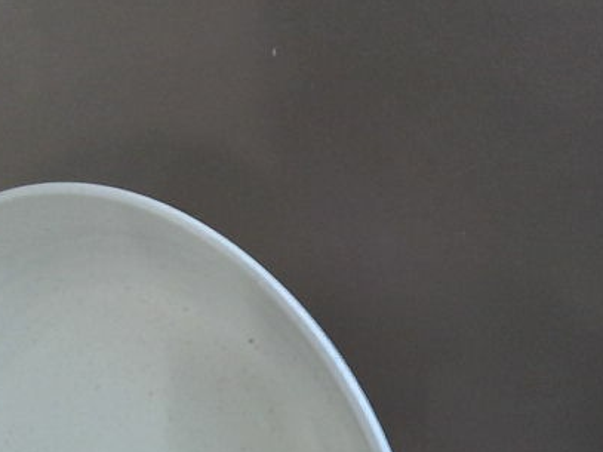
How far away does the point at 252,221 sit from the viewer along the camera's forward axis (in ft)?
0.724

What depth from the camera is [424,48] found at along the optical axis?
0.195 meters

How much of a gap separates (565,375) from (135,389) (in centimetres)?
11.8

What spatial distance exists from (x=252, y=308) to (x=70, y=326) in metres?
0.059

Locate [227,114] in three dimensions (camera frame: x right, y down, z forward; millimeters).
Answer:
(-24, -36, 225)

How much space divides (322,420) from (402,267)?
50 millimetres

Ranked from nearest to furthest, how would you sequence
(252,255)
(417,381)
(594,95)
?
(594,95) → (417,381) → (252,255)

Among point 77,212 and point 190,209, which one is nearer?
point 77,212

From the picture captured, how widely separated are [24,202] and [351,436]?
0.353 feet

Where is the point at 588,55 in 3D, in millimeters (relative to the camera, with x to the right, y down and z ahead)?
(75, -45, 174)

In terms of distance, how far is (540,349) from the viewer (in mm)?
180

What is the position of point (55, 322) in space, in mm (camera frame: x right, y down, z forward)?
(-71, 28, 205)

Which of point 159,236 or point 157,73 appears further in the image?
point 157,73

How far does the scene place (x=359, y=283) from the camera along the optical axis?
0.204m

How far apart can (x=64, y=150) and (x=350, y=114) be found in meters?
0.112

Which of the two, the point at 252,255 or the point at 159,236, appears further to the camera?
the point at 252,255

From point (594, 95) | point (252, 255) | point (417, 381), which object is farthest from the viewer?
point (252, 255)

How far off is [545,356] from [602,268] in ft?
0.091

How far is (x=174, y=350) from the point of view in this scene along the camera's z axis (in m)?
0.190

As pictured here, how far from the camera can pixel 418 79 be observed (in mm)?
196

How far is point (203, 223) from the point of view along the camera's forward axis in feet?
0.751

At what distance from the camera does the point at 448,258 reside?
0.628ft

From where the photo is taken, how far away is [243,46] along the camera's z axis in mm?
222
